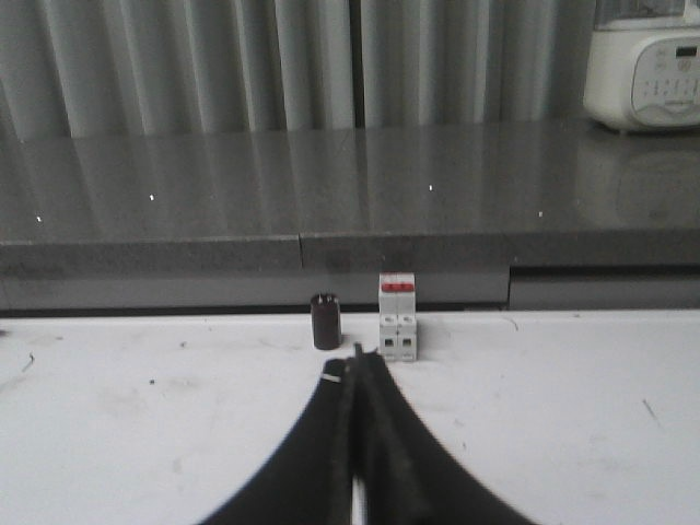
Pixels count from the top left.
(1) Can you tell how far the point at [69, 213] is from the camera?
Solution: 69.8 centimetres
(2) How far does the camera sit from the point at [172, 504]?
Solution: 38.2 centimetres
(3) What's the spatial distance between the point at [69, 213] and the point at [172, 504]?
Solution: 45.3 centimetres
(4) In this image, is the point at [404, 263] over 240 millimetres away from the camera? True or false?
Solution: true
